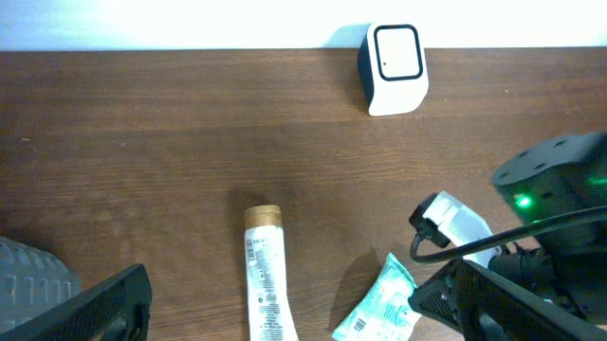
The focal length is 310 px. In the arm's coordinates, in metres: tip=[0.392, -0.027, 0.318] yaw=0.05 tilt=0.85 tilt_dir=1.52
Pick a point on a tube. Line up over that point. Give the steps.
Tube: pixel (270, 318)
Spot straight below the gripper: (275, 290)
Error right in the picture ≈ -0.004 m
Error up in the picture ≈ -0.030 m
Picture right, in the arm's axes = (cos(yaw), sin(yaw)) = (cos(0.05), sin(0.05)) = (0.999, 0.050)
Picture up, in the arm's axes = (-sin(yaw), cos(yaw)) = (-0.050, 0.999)
Move = error right · picture right + error up · picture up = -0.004 · (0.999, 0.050) + (-0.030) · (-0.050, 0.999) = (-0.002, -0.030) m
Goal = tip + move = (0.392, -0.027) + (-0.002, -0.030) = (0.390, -0.057) m
Length of the move = √((-0.002)² + (-0.030)²) = 0.030 m
Lined up already (within 0.02 m)? 0.030 ≥ 0.02, so no
